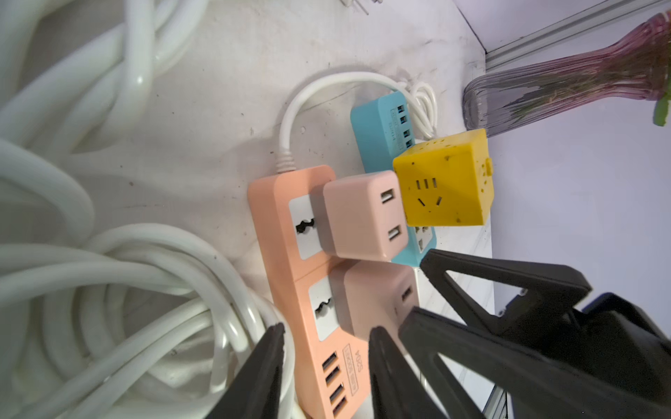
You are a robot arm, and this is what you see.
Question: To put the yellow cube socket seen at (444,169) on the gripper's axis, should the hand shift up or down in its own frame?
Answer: It's up.

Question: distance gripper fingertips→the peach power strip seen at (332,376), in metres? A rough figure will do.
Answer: approx 0.08 metres

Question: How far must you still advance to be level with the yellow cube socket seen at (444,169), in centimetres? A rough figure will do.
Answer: The yellow cube socket seen at (444,169): 11 centimetres.

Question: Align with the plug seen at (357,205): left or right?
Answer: Should be right.

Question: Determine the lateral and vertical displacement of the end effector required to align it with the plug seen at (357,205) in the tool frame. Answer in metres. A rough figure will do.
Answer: The gripper should go 0.01 metres right and 0.03 metres up.

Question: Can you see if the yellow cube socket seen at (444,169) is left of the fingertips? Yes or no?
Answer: no

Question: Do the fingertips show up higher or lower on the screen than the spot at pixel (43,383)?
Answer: In the picture, the fingertips appear higher than the spot at pixel (43,383).

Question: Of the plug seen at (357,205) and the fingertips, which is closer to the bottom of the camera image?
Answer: The fingertips are nearer the bottom of the camera image than the plug seen at (357,205).

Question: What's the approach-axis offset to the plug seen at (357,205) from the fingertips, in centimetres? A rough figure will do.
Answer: Approximately 5 centimetres.

